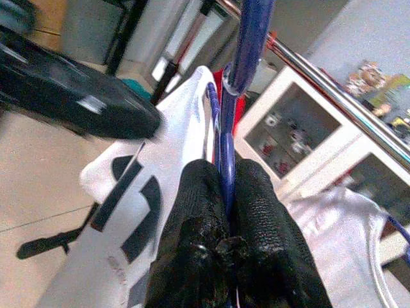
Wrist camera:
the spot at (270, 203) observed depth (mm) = 69
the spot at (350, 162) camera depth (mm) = 867
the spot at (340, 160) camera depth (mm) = 881
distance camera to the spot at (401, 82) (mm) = 976
